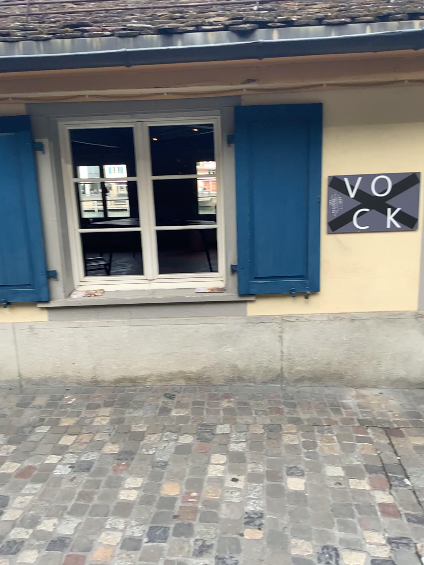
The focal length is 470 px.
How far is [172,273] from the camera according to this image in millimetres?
3545

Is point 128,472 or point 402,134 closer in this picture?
point 128,472

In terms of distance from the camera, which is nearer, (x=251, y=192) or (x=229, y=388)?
(x=251, y=192)

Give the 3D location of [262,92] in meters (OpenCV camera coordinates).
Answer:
(0.32, -1.13, 2.87)

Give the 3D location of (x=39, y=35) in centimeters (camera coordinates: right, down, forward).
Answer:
(-98, -138, 268)

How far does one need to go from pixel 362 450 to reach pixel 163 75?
2407 mm

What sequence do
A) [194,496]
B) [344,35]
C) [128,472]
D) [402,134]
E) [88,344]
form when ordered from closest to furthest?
1. [194,496]
2. [128,472]
3. [344,35]
4. [402,134]
5. [88,344]

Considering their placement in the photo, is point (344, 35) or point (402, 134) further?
point (402, 134)

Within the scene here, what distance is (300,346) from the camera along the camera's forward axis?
3365 millimetres

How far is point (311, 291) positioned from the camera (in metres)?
3.29

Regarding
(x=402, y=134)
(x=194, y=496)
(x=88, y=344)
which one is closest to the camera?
(x=194, y=496)

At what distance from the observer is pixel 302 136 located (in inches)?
122

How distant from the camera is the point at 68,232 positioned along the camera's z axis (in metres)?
3.43

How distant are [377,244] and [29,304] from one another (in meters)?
2.48

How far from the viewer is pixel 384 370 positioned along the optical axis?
11.2 ft

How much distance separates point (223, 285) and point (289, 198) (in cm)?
76

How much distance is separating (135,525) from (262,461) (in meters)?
0.77

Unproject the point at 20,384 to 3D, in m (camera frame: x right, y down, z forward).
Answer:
(-1.41, 0.79, 3.44)

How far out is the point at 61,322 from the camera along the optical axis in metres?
3.34

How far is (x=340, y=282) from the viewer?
130 inches

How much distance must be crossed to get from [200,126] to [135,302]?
132 centimetres

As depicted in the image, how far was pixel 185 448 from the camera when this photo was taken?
2.66 metres

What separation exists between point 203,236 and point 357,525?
2137 mm
